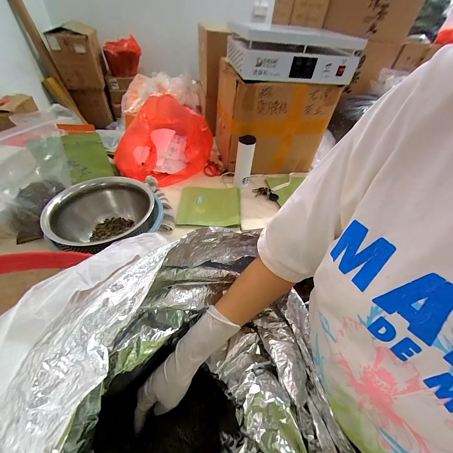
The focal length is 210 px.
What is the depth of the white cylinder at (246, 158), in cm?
88.4
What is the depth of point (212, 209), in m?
0.832
